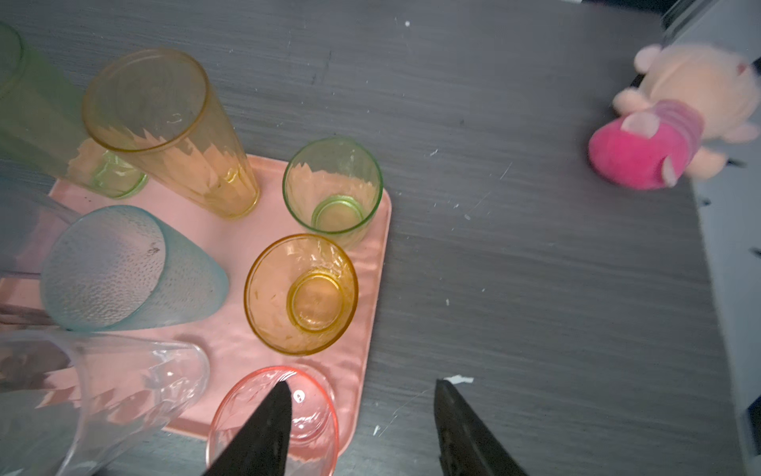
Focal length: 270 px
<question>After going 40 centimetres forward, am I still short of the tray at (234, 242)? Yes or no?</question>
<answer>no</answer>
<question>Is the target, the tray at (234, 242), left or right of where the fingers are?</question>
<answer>left</answer>
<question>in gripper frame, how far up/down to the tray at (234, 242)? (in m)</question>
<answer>0.049 down</answer>
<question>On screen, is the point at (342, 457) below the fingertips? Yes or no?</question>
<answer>yes</answer>
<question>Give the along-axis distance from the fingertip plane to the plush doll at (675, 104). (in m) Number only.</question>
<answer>0.255</answer>
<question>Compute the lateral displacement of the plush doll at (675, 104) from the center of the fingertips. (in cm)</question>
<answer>34.2 to the right</answer>
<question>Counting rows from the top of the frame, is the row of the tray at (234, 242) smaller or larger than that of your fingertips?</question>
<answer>smaller</answer>
